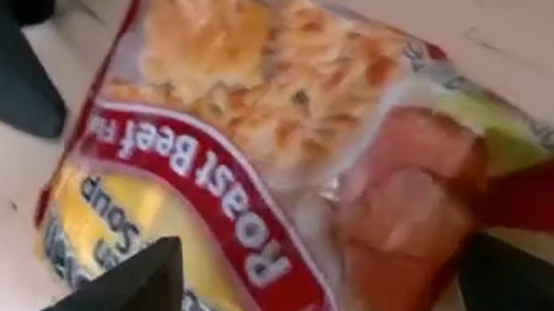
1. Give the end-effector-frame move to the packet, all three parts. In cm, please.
left: 0.8 centimeters, up: 2.3 centimeters, forward: 1.0 centimeters
